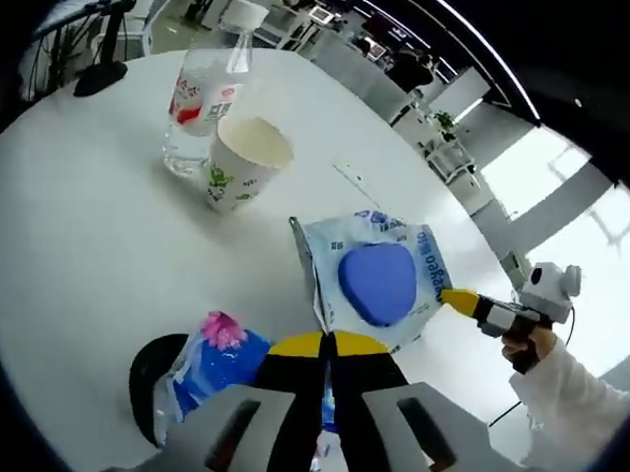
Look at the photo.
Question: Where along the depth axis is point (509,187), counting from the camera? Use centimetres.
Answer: About 246.3 centimetres from the camera.

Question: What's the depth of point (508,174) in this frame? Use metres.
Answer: Around 2.584 metres.

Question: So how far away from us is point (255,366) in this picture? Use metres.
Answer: The camera is 0.132 metres from point (255,366).

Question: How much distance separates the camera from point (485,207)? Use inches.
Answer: Around 43.0 inches.

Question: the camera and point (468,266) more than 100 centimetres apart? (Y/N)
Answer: N

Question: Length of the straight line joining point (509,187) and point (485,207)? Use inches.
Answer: I'd say 95.6 inches.

